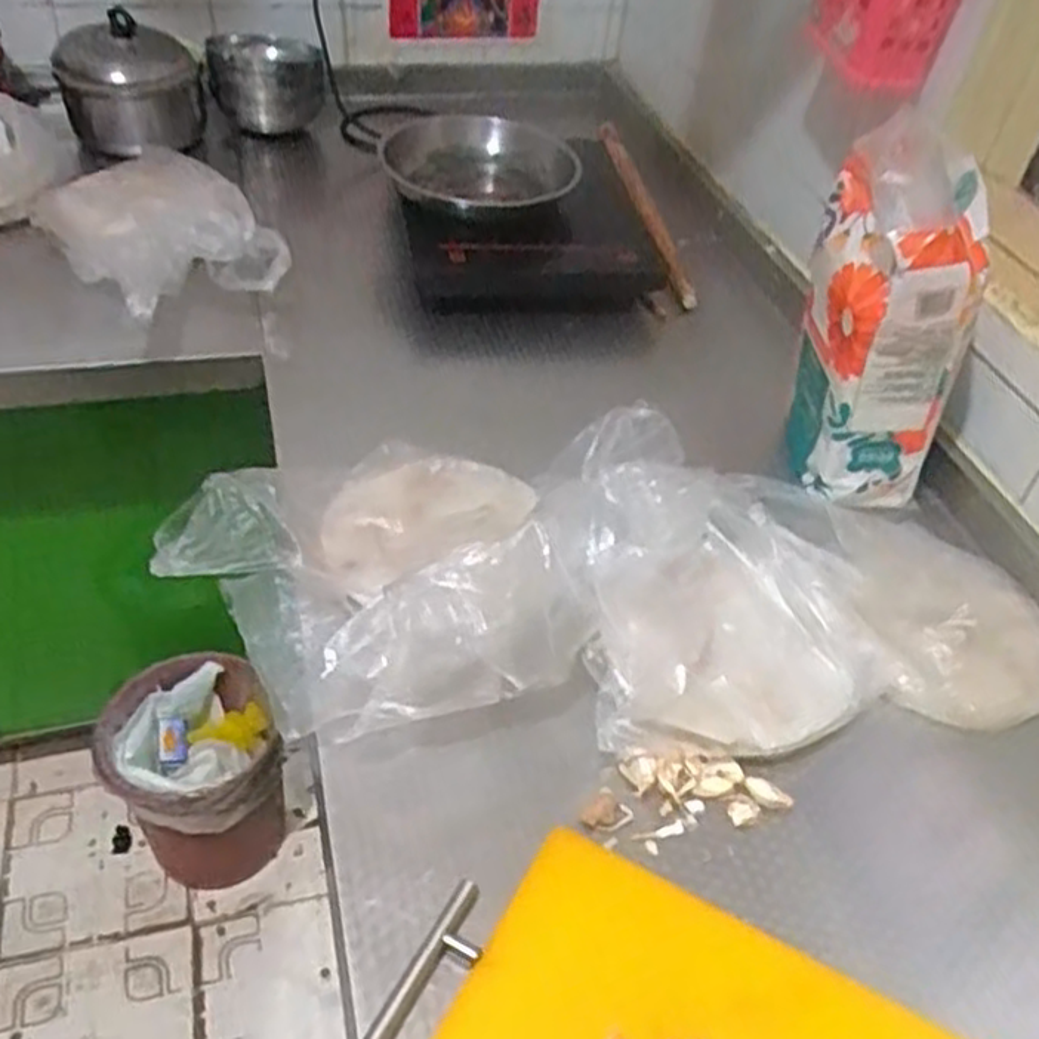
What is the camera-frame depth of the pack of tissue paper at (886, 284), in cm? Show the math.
Edge pixels: (934, 131), (833, 500)
True size across the line of sight ≈ 31.6 cm
Apparent size = sqrt((934 - 833)^2 + (500 - 131)^2) = 383 px
Focal length ≈ 970 px
Distance = focal length * true size / apparent size = 970 * 31.6 / 383 = 80.0 cm
